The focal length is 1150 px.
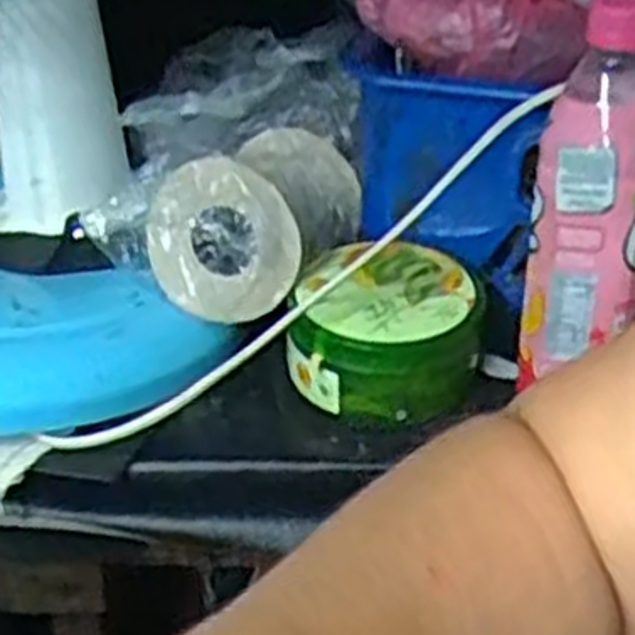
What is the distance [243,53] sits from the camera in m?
0.77

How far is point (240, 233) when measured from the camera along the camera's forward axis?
0.60 metres

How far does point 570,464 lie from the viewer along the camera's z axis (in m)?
0.32

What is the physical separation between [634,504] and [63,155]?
1.531 ft

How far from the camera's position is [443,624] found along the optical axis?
0.28 m

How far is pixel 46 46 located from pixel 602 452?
1.423ft

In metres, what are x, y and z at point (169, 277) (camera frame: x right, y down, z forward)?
(-0.080, -0.022, 0.625)

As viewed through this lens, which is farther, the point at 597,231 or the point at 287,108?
the point at 287,108

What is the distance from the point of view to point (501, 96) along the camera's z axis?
0.59 m

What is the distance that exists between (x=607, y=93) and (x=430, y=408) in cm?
18.0

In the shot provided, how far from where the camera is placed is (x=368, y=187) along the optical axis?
2.168 feet

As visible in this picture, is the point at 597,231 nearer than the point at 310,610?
No

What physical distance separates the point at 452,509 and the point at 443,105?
1.134ft

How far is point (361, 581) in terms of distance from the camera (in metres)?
0.28

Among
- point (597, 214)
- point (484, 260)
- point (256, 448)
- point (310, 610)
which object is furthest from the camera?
point (484, 260)

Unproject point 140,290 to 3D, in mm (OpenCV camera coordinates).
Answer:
(-96, -14, 623)

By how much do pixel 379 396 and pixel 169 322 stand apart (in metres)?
0.12

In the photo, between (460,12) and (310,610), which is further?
(460,12)

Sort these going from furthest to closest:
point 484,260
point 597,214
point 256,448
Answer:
point 484,260
point 256,448
point 597,214

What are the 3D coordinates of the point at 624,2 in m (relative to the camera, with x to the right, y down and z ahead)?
(0.132, -0.135, 0.513)

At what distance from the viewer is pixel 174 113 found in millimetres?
685

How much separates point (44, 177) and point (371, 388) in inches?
9.52

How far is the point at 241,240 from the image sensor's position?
0.60 meters
